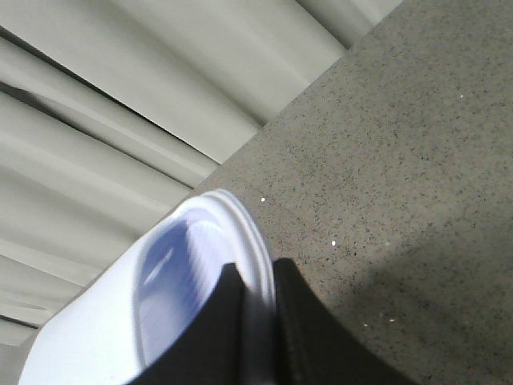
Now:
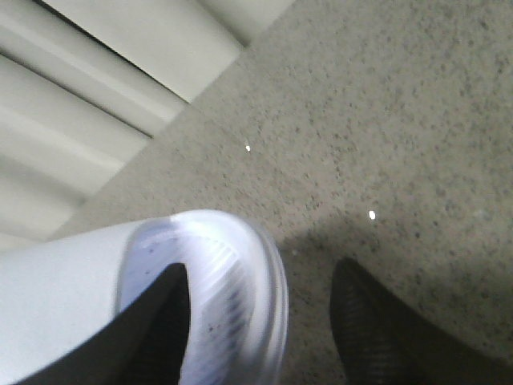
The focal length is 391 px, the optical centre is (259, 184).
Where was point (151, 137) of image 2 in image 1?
[193, 189]
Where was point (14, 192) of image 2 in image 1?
[88, 230]
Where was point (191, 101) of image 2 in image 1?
[222, 163]
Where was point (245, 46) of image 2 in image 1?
[263, 126]
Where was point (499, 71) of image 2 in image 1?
[398, 164]
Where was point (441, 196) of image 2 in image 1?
[366, 232]
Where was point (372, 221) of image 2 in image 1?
[332, 246]
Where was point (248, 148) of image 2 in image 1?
[262, 200]
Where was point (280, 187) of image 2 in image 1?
[282, 226]
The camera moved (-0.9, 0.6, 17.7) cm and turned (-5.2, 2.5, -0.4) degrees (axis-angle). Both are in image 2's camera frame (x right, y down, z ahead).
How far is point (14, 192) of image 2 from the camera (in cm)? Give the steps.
Same point in image 1: (88, 230)
Lens distortion: small
Corrected for the turn = (88, 230) rotated by (5.2, -2.5, 0.4) degrees = (68, 194)
Shift in x = 68 - 14 = 54 px
Pixels from centre = 68 - 259 = -191 px
Depth = (focal length * move right - pixels from centre * move ahead) / shift = (391 * (-0.9) - (-191) * 17.7) / 54 = (-351.9 - (-3380.7)) / 54 = 3028.8 / 54 = 56.1 cm
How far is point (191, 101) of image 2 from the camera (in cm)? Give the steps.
Same point in image 1: (222, 163)
Lens distortion: small
Corrected for the turn = (222, 163) rotated by (5.2, -2.5, 0.4) degrees = (205, 127)
Shift in y = 127 - 101 = 26 px
Pixels from centre = 127 - 184 = -57 px
Depth = (focal length * move down - pixels from centre * move ahead) / shift = (391 * 0.6 - (-57) * 17.7) / 26 = (234.6 - (-1008.9)) / 26 = 1243.5 / 26 = 47.8 cm
